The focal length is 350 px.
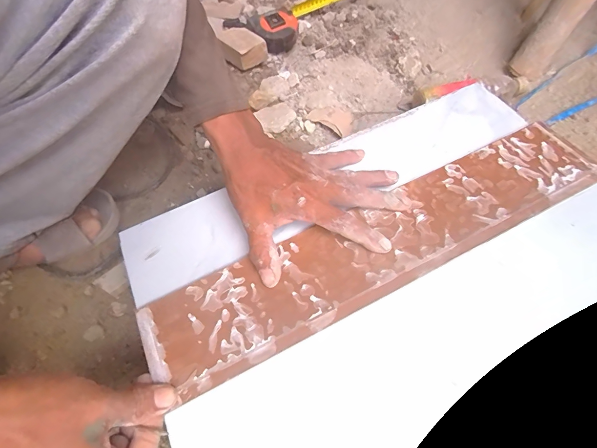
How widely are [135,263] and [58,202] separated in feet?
0.351

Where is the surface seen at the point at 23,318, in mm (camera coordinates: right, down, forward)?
(-320, 109, 410)

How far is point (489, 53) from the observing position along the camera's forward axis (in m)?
0.692

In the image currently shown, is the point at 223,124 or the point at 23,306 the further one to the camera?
the point at 23,306

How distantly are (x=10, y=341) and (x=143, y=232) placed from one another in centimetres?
19.5

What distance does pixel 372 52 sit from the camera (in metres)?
0.722

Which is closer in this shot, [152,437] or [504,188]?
[152,437]

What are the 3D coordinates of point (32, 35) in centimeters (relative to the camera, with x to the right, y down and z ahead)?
(-15.9, -11.2, 21.2)

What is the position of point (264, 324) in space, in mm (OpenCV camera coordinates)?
(-30, 89, 312)

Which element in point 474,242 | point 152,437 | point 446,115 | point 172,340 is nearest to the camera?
point 152,437

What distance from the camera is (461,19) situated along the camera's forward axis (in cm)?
74.4

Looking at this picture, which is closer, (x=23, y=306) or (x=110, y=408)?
(x=110, y=408)

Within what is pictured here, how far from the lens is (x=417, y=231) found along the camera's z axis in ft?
1.157

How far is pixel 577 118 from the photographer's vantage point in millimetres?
570

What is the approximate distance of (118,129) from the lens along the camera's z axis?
0.321 metres

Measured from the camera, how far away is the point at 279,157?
0.344 meters

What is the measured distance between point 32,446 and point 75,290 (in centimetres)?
26.4

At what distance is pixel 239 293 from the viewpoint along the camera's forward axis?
329 millimetres

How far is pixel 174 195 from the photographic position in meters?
0.522

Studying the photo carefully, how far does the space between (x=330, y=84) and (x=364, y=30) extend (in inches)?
7.59

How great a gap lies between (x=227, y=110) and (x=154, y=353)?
0.735 feet

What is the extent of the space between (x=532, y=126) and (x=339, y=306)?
1.060 feet

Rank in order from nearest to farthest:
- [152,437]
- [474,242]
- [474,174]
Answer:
[152,437] < [474,242] < [474,174]
